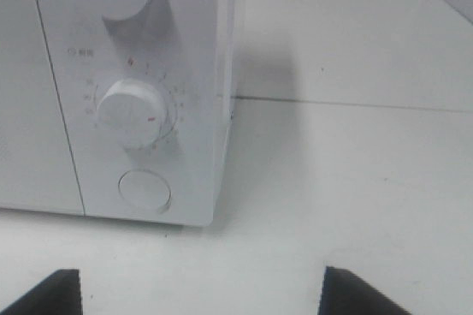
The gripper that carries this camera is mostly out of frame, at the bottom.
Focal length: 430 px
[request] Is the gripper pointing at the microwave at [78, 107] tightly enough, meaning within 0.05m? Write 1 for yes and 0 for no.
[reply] 0
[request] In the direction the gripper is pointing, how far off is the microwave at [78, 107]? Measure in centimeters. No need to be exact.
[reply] 16
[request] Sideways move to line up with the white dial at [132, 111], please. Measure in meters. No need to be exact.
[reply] 0.03 to the left
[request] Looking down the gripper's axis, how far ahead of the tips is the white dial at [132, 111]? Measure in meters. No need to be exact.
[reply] 0.13
